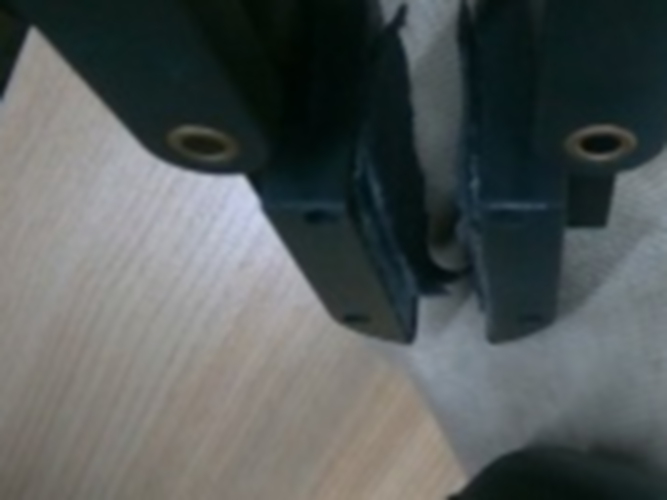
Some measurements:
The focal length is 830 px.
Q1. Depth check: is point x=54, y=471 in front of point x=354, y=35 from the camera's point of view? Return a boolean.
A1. False

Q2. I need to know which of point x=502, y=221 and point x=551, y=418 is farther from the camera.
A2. Point x=551, y=418

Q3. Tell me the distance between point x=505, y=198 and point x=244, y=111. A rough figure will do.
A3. 2 cm

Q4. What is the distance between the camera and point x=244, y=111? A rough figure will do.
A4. 6 cm

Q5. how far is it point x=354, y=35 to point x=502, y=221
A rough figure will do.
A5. 2 cm

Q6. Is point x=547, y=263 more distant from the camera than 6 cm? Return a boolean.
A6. True

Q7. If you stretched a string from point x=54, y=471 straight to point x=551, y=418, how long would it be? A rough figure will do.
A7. 12 cm

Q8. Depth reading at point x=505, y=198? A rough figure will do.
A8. 6 cm

